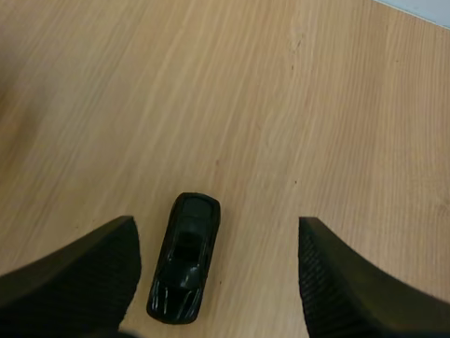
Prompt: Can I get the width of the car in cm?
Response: approximately 3 cm

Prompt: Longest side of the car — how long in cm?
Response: approximately 7 cm

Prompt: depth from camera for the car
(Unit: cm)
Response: approximately 19 cm

